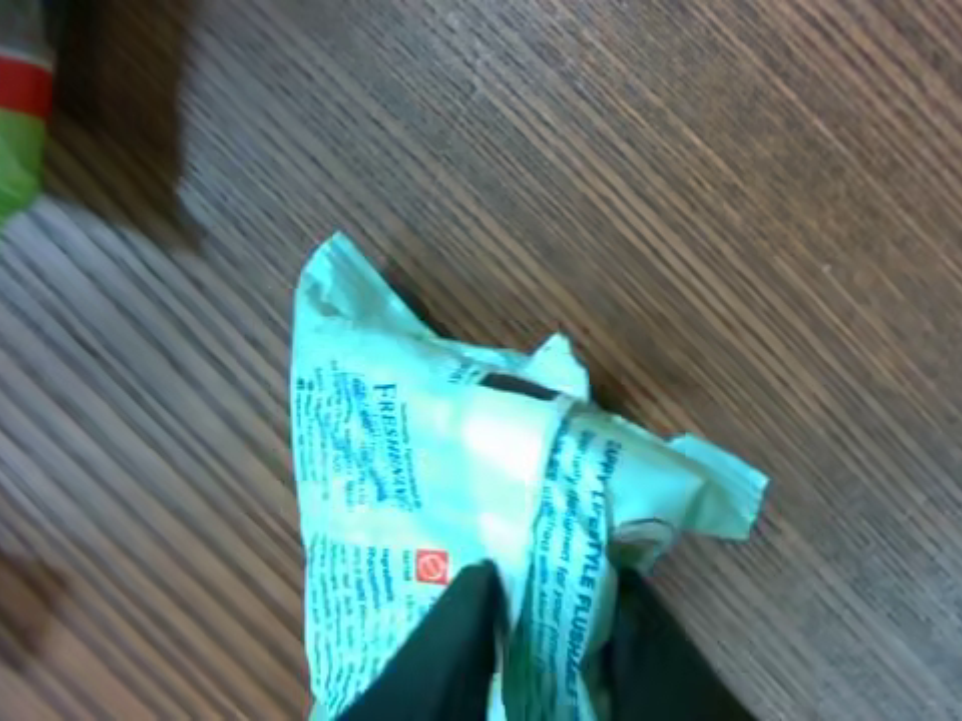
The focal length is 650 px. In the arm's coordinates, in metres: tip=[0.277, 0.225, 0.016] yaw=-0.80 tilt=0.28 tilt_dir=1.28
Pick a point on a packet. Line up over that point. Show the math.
Packet: pixel (465, 463)
Spot straight below the gripper: (549, 596)
Gap right in the picture ≈ -0.012 m
Gap up in the picture ≈ 0.021 m
Picture right, in the arm's axes = (cos(yaw), sin(yaw)) = (cos(-0.80), sin(-0.80)) = (0.697, -0.717)
Picture up, in the arm's axes = (-sin(yaw), cos(yaw)) = (0.717, 0.697)
Move = gap right × picture right + gap up × picture up = -0.012 × (0.697, -0.717) + 0.021 × (0.717, 0.697) = (0.007, 0.023) m
Goal = tip + move = (0.277, 0.225) + (0.007, 0.023) = (0.284, 0.248) m
Length of the move = √(0.007² + 0.023²) = 0.024 m
Already lined up (within 0.02 m)? 0.024 ≥ 0.02, so no
